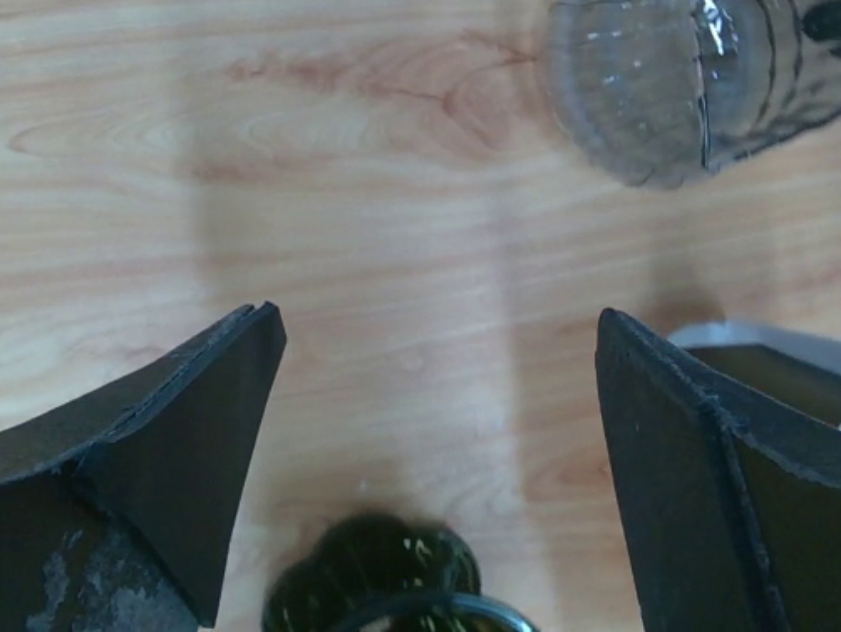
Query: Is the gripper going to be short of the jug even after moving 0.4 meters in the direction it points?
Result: no
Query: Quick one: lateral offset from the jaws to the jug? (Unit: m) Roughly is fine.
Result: About 0.11 meters right.
